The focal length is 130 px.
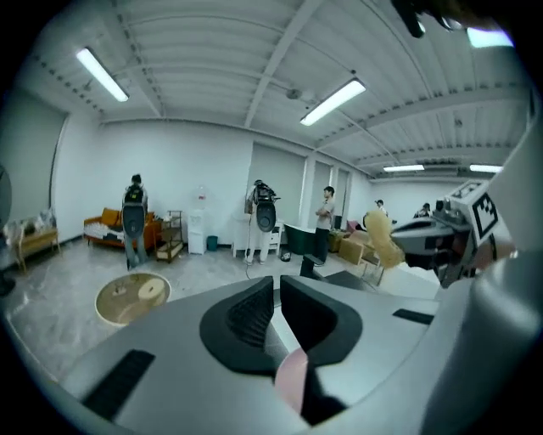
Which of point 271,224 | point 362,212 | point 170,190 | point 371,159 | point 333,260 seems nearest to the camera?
point 271,224

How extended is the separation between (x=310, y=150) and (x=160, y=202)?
384.2cm

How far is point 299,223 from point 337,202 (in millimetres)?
1751

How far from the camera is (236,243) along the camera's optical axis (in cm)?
229.6

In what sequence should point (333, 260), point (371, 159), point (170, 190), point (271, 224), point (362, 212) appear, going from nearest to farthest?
point (271, 224)
point (170, 190)
point (333, 260)
point (371, 159)
point (362, 212)

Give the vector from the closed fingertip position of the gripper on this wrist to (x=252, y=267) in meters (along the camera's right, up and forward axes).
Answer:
(-0.365, -0.845, 1.972)

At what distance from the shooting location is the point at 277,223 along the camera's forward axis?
2.640 meters

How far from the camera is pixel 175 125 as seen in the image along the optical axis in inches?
75.05

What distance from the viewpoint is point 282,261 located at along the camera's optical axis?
2.466 metres

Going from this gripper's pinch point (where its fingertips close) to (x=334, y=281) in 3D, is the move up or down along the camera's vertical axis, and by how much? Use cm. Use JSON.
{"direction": "down", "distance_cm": 30.8}

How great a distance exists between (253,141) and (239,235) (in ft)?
6.778

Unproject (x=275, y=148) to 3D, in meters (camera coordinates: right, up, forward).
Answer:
(0.051, 1.672, 3.002)

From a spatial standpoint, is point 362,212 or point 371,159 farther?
point 362,212

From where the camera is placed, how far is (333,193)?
7.705 ft

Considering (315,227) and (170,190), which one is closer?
(170,190)

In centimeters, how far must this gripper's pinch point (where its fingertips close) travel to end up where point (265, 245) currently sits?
218.3

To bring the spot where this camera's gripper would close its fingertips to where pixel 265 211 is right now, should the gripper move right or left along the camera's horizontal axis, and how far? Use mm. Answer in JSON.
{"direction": "left", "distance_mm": 122}

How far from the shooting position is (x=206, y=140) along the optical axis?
87.95 inches

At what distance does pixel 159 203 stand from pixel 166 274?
1489mm

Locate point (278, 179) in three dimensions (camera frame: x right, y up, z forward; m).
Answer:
(0.138, 0.892, 3.180)

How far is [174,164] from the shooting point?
206.0cm

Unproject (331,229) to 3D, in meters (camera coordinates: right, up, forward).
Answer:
(1.624, -0.422, 3.389)

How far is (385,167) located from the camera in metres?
3.071

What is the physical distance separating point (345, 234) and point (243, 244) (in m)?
2.669

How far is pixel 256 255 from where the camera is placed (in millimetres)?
2593

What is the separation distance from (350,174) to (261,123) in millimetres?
3508

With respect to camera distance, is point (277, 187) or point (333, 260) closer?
point (333, 260)
